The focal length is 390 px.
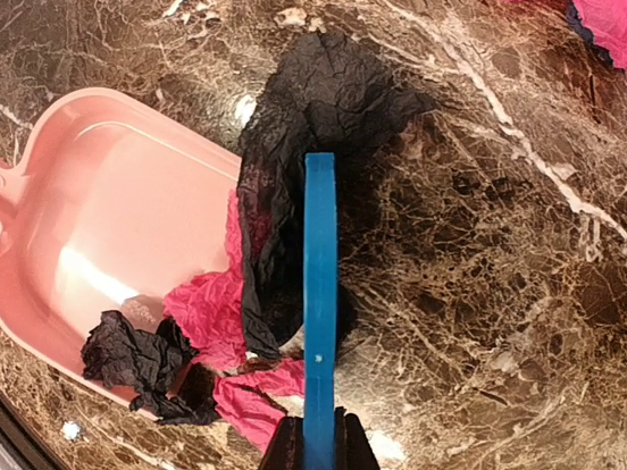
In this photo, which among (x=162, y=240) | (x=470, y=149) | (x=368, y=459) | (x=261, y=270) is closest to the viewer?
(x=368, y=459)

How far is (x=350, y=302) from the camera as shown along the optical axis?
0.176 m

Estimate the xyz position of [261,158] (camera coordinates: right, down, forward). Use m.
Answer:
(-0.019, -0.028, 0.141)

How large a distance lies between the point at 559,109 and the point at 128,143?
21.8 centimetres

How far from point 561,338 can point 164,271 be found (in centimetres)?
20.2

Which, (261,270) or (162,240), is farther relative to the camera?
(162,240)

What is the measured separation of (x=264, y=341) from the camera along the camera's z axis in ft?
0.498

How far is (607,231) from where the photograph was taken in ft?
0.507

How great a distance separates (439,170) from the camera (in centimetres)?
16.9

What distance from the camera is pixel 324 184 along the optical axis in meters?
0.101

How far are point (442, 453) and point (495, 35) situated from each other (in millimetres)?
212

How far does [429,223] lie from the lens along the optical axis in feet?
0.558

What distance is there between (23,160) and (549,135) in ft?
0.833

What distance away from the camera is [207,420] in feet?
0.594

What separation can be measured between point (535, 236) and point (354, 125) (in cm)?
9.9

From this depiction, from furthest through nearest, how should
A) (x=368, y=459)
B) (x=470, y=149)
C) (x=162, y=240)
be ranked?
(x=162, y=240) > (x=470, y=149) > (x=368, y=459)

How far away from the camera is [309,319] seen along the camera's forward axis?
0.291 ft

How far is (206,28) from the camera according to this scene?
188mm

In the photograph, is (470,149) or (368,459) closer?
(368,459)

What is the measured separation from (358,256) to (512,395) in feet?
0.344

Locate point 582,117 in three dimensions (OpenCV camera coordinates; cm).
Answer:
(13.4, -5.8, 15.6)

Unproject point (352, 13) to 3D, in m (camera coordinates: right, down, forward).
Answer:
(0.020, -0.112, 0.175)
